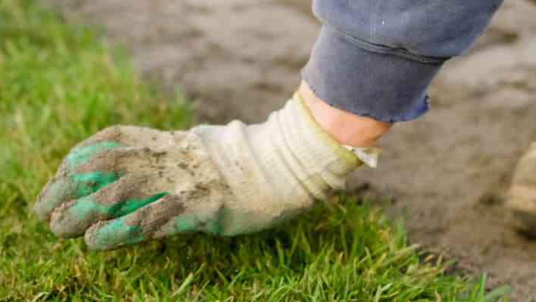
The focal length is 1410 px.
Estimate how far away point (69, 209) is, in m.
0.898
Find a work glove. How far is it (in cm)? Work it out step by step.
Pixel: (195, 178)
Endpoints: (34, 204), (376, 152)
Span in pixels = √((376 − 34)² + (204 − 152)²) = 346 px
Actual span ≈ 22.1 cm
Depth = focal length × actual span / span in pixels = 1410 × 22.1 / 346 = 90.1 cm
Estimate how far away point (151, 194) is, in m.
0.896
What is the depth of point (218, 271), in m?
0.936
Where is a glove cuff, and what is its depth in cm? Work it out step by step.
Pixel: (314, 145)
Endpoints: (279, 111), (346, 177)
Span in pixels = √((346 − 279)² + (177 − 111)²) = 94 px
Actual span ≈ 5.9 cm
Depth = focal length × actual span / span in pixels = 1410 × 5.9 / 94 = 88.5 cm
